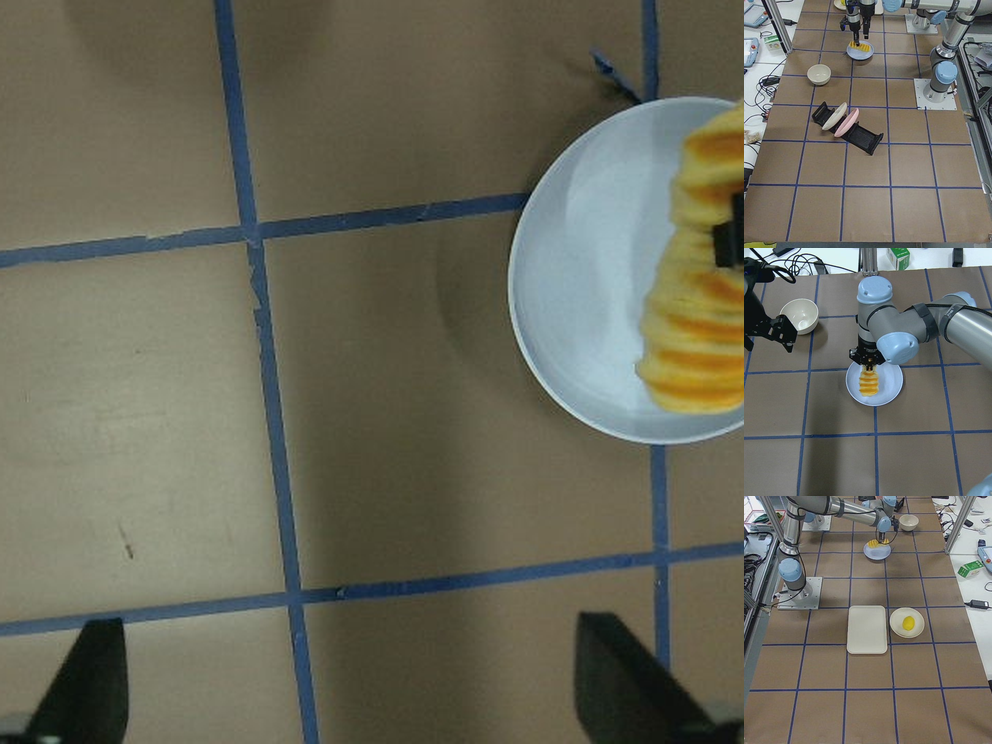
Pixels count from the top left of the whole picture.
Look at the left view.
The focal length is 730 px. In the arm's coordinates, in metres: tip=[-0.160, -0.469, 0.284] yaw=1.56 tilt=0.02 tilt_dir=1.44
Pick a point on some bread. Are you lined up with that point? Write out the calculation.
Bread: at (713, 284)
Going straight down, the gripper lands at: (302, 403)
Gap right in the image ≈ 0.195 m
Gap up in the image ≈ 0.071 m
Image right, in the arm's axes = (cos(yaw), sin(yaw)) = (cos(1.56), sin(1.56)) = (0.011, 1.000)
Image up, in the arm's axes = (-sin(yaw), cos(yaw)) = (-1.000, 0.011)
Move = gap right · image right + gap up · image up = 0.195 · (0.011, 1.000) + 0.071 · (-1.000, 0.011) = (-0.069, 0.196) m
Goal = tip + move = (-0.160, -0.469) + (-0.069, 0.196) = (-0.229, -0.273) m
Distance to move = √((-0.069)² + 0.196²) = 0.208 m
Lined up (within 0.02 m)? 0.208 ≥ 0.02, so no
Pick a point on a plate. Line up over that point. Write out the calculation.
Plate: at (586, 299)
Going straight down, the gripper lands at: (302, 403)
Gap right in the image ≈ 0.174 m
Gap up in the image ≈ 0.062 m
Image right, in the arm's axes = (cos(yaw), sin(yaw)) = (cos(1.56), sin(1.56)) = (0.011, 1.000)
Image up, in the arm's axes = (-sin(yaw), cos(yaw)) = (-1.000, 0.011)
Move = gap right · image right + gap up · image up = 0.174 · (0.011, 1.000) + 0.062 · (-1.000, 0.011) = (-0.060, 0.175) m
Goal = tip + move = (-0.160, -0.469) + (-0.060, 0.175) = (-0.220, -0.294) m
Distance to move = √((-0.060)² + 0.175²) = 0.185 m
Lined up to begin with (within 0.02 m)? 0.185 ≥ 0.02, so no
